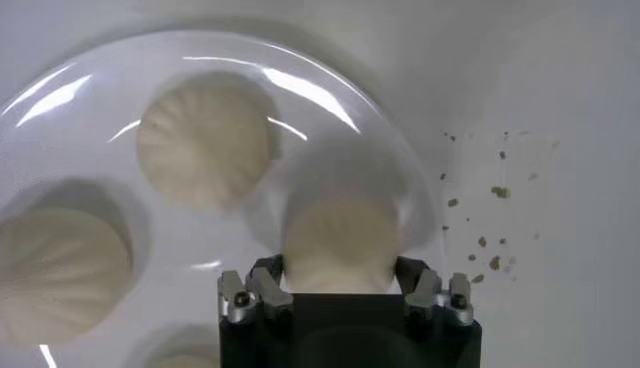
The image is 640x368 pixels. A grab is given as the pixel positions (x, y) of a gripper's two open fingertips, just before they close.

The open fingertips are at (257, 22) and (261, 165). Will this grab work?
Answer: No

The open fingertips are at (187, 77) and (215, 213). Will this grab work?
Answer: Yes

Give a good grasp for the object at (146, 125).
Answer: [[166, 83], [242, 206]]

